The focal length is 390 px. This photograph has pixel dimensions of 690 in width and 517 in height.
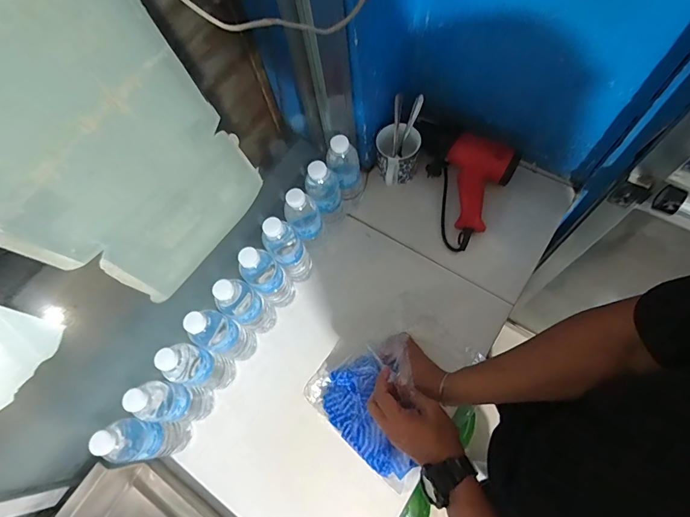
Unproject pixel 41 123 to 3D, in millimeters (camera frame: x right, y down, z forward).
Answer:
(-242, -107, 307)

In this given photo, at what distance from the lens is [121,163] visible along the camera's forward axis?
1.253 feet

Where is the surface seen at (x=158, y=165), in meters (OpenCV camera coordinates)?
(-0.205, -0.102, 0.423)

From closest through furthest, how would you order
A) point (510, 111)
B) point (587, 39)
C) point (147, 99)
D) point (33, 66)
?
point (33, 66), point (147, 99), point (587, 39), point (510, 111)

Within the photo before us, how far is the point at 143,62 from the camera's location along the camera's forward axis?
0.353m

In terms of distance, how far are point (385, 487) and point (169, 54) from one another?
0.662m

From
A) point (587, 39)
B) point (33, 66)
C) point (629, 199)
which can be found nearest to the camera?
point (33, 66)

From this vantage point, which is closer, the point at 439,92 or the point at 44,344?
the point at 44,344

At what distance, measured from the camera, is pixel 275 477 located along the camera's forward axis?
65.9 cm

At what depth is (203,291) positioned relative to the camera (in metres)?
0.616

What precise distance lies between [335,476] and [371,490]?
65mm

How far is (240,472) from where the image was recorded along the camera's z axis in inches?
26.09

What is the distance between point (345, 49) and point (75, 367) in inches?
22.82

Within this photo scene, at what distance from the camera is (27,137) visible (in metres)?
0.303

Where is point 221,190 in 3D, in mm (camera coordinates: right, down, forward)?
(-172, -95, 538)

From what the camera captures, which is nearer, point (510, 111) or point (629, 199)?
point (629, 199)

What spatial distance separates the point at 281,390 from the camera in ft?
2.318

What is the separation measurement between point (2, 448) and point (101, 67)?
1.463 ft

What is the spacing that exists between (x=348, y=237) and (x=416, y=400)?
0.385 m

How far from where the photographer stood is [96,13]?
300 mm

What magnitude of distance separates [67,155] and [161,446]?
475mm

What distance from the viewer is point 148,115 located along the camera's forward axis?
15.19 inches

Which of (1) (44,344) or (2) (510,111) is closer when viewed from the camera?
(1) (44,344)
